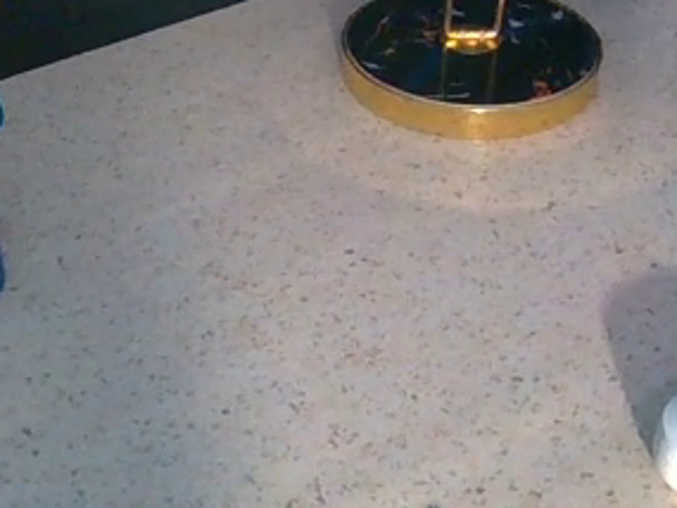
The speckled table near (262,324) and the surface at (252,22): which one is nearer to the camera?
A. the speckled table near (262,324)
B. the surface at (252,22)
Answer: A
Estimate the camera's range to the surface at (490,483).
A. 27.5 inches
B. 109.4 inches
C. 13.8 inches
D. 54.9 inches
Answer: C
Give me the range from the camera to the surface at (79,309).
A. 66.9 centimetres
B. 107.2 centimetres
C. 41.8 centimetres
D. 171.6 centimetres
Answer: C
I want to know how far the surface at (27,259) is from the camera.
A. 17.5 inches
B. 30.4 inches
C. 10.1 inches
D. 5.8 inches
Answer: A
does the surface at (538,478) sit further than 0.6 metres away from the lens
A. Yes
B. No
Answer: B
